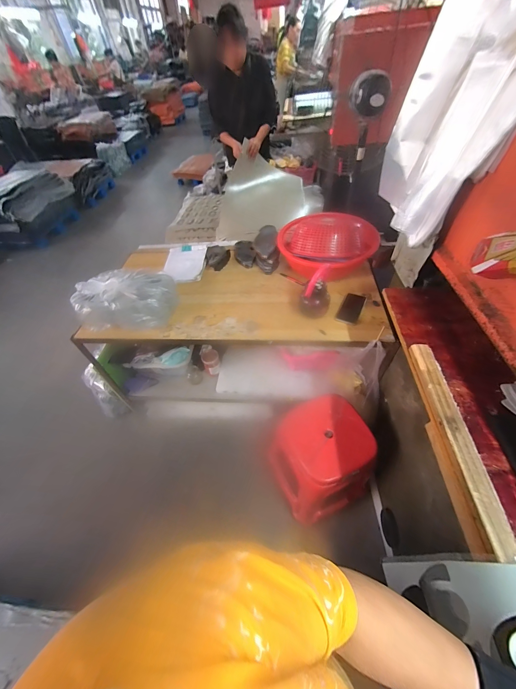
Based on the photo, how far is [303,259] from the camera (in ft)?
3.459

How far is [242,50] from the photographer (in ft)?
5.585

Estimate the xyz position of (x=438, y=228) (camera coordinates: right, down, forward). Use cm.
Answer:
(43.3, -27.7, 62.0)

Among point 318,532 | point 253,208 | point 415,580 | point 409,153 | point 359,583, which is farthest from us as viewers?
point 253,208

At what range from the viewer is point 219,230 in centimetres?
184.0

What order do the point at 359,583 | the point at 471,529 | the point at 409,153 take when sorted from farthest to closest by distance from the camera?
1. the point at 409,153
2. the point at 471,529
3. the point at 359,583

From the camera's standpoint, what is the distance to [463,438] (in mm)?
438

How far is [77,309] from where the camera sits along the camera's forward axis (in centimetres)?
98.8

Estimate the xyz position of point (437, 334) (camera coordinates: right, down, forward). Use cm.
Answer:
(42.6, -2.2, 61.1)

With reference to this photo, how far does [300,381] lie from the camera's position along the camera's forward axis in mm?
1272

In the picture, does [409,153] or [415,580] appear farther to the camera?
[409,153]

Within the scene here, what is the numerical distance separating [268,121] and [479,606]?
266.3 cm

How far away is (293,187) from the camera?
2000mm

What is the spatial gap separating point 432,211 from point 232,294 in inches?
30.05

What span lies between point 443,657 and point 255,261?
1.250 metres

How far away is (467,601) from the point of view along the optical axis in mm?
352

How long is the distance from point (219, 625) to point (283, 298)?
3.345ft

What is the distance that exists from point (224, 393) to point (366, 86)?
1.546 meters

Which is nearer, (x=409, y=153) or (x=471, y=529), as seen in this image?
(x=471, y=529)

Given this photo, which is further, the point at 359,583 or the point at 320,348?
the point at 320,348

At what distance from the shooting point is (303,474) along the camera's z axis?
3.005 ft

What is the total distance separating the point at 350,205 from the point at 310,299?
971 mm

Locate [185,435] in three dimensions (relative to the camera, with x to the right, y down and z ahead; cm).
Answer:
(-42.3, 52.8, 150.5)
